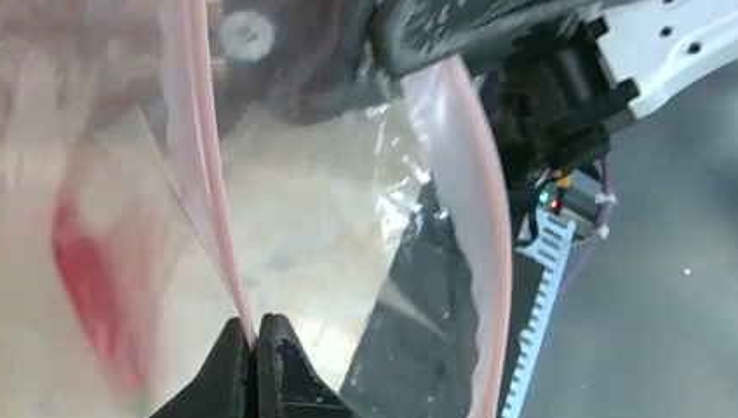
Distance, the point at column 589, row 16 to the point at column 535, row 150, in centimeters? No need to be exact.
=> approx 9 cm
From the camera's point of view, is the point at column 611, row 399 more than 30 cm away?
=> Yes.
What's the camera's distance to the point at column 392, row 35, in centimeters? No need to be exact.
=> Estimated at 16 cm.
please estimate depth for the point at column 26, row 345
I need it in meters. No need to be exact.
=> The point at column 26, row 345 sits about 0.46 m away.
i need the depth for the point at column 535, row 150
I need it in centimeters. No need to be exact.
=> 55 cm from the camera.
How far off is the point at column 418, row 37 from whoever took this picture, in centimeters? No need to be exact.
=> Somewhere near 16 cm.
